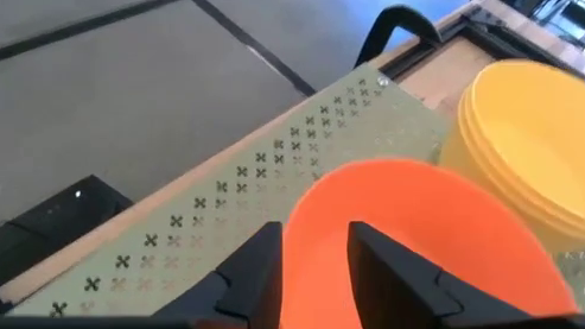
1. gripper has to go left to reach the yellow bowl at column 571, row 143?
no
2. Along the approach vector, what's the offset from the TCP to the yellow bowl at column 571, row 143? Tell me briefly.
About 0.142 m along the axis.
